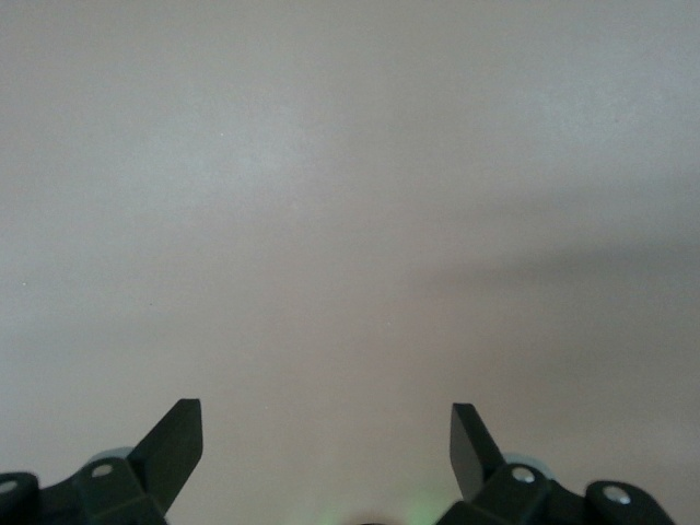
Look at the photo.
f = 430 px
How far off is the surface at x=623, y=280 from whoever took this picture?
56.9 cm.
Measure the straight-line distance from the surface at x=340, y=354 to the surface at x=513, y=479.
52.3 cm.
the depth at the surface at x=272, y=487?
67.0 cm.
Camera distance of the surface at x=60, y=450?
68.2 cm.
